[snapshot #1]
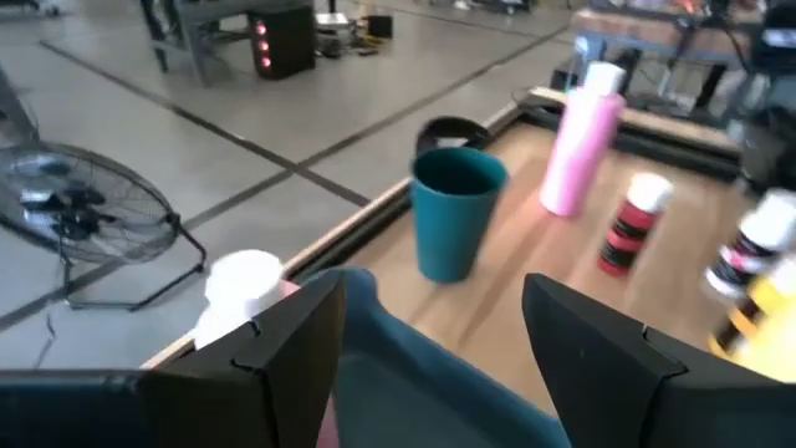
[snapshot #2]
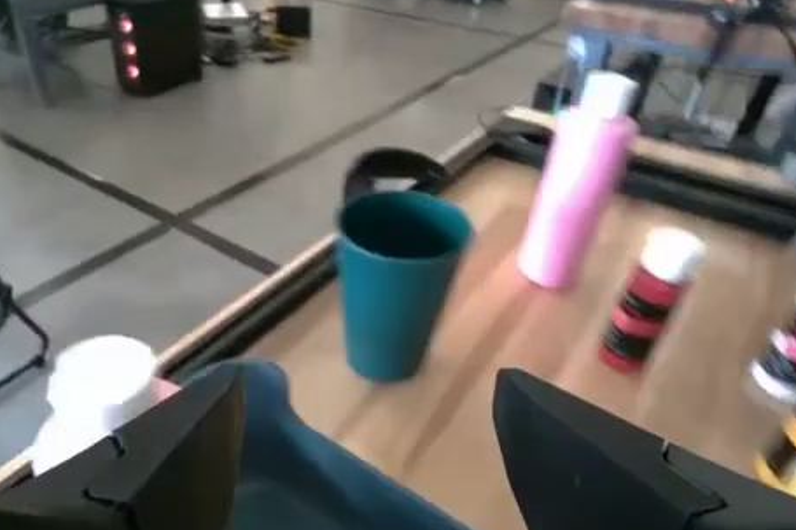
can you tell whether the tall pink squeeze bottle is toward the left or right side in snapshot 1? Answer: Right.
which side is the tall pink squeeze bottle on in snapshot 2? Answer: Right.
